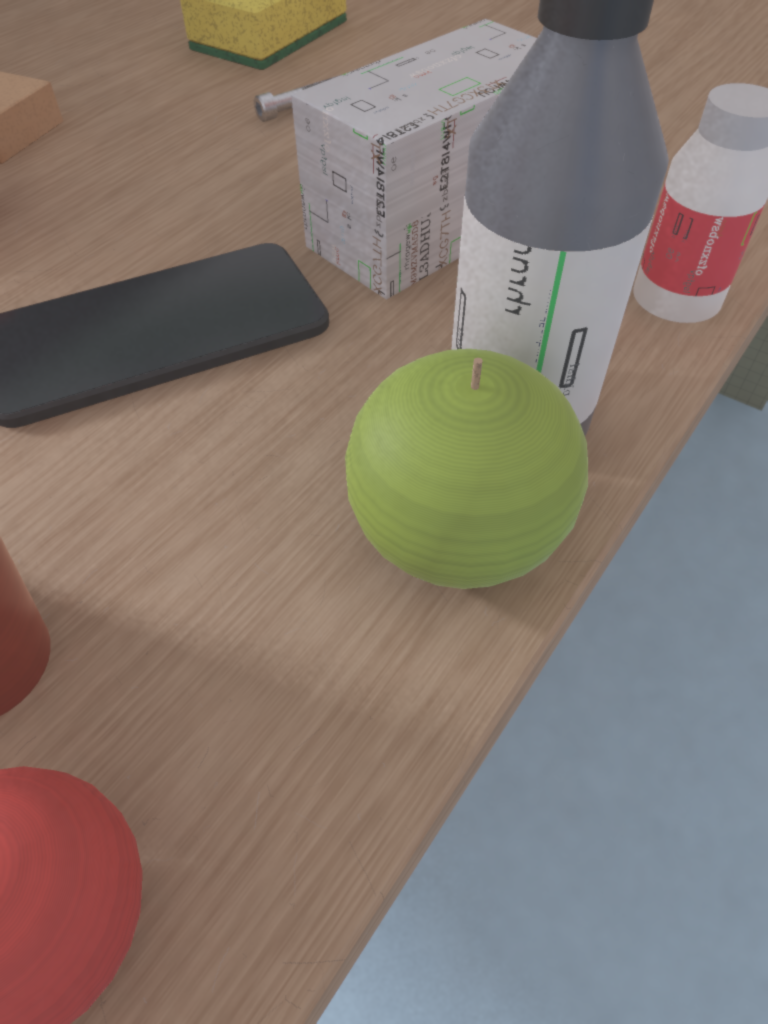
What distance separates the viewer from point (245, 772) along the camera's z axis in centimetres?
22.8

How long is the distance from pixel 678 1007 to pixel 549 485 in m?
0.830

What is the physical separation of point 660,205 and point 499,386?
0.174 metres

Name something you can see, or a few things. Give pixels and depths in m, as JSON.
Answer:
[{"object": "box", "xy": [398, 153], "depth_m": 0.317}]

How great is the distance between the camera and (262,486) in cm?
29.7

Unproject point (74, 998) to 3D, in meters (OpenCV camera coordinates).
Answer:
(-0.067, 0.106, 0.163)

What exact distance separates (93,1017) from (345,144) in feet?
1.067

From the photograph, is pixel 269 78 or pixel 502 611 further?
pixel 269 78

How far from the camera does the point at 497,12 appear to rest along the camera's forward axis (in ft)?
1.962

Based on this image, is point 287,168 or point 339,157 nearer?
point 339,157

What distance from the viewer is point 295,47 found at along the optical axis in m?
0.550

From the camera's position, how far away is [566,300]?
24.2 cm

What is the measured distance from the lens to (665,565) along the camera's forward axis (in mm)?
1143

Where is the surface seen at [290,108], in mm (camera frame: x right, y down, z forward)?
(-62, -267, 497)

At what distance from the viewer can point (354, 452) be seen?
0.778ft

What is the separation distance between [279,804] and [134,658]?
0.071 metres

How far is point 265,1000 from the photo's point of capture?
0.630ft

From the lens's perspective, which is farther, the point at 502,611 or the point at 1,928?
the point at 502,611
